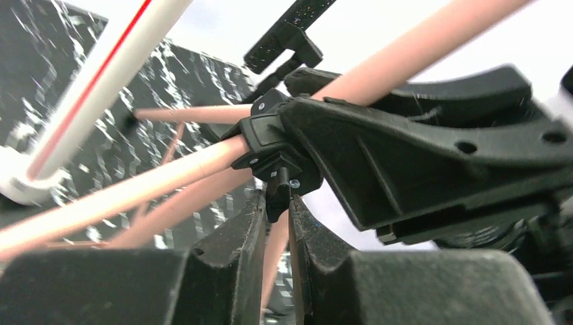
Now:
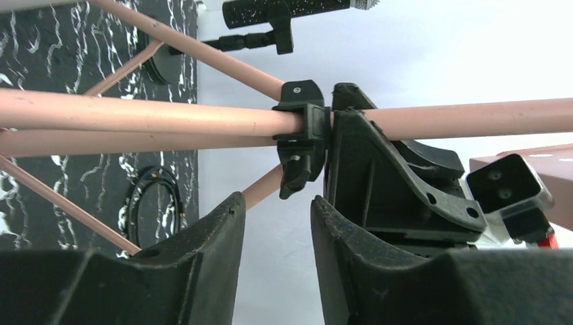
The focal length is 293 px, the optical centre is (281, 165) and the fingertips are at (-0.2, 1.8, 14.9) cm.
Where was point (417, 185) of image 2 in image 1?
[434, 139]
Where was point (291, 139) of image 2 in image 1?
[252, 159]
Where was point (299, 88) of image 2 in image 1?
[263, 103]
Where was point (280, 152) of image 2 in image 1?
[258, 176]
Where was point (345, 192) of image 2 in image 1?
[362, 183]
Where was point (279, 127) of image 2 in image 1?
[229, 155]
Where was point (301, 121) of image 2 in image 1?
[245, 139]
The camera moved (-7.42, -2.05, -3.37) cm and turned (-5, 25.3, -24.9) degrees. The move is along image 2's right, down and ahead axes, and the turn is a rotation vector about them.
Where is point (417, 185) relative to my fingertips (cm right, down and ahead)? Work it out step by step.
Match in image 1: (434, 139)
Lens distortion: small
Corrected for the turn = (434, 139) rotated by (5, -25.3, 24.9) degrees = (299, 151)
Parallax in x = 299 - 417 = -118 px
Pixels from centre = 299 - 281 = 18 px
Depth = (focal length · move right - pixels from centre · move ahead) / parallax = (293 · (-7.42) - 18 · (-3.37)) / (-118) = (-2174.06 - (-60.66)) / (-118) = -2113.4 / (-118) = 17.9 cm
Right of the camera = (x - centre x) · depth / focal length = (417 - 281) · 17.9 / 293 = 8.3 cm
Down from the camera = (y - centre y) · depth / focal length = (185 - 165) · 17.9 / 293 = 1.2 cm
Offset = (right, down, depth) - fingertips = (8.3, 1.2, 17.9) - (-0.2, 1.8, 14.9) = (8.5, -0.6, 3.0) cm
Between the fingers? no
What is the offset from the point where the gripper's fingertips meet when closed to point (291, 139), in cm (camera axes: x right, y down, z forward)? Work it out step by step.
Match in image 1: (252, 159)
Lens distortion: small
Corrected for the turn = (252, 159) rotated by (5, -25.3, 24.9) degrees = (122, 86)
Parallax in x = 122 - 291 = -169 px
Pixels from centre = 122 - 281 = -159 px
Depth = (focal length · move right - pixels from centre · move ahead) / parallax = (293 · (-7.42) - (-159) · (-3.37)) / (-169) = (-2174.06 - 535.83) / (-169) = -2709.89 / (-169) = 16.0 cm
Right of the camera = (x - centre x) · depth / focal length = (291 - 281) · 16.0 / 293 = 0.5 cm
Down from the camera = (y - centre y) · depth / focal length = (139 - 165) · 16.0 / 293 = -1.4 cm
Offset = (right, down, depth) - fingertips = (0.5, -1.4, 16.0) - (-0.2, 1.8, 14.9) = (0.7, -3.2, 1.1) cm
Between the fingers? no
